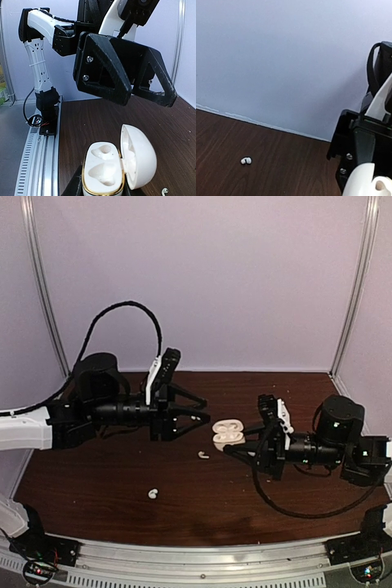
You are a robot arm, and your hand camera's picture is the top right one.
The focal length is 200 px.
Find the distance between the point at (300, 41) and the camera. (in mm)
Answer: 649 millimeters.
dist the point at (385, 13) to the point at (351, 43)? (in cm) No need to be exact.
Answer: 15 centimeters.
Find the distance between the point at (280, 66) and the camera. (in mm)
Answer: 692 millimeters.
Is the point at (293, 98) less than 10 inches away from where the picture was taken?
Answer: No.
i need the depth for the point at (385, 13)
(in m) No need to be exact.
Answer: 0.56 meters.
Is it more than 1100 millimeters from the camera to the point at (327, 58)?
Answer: No.
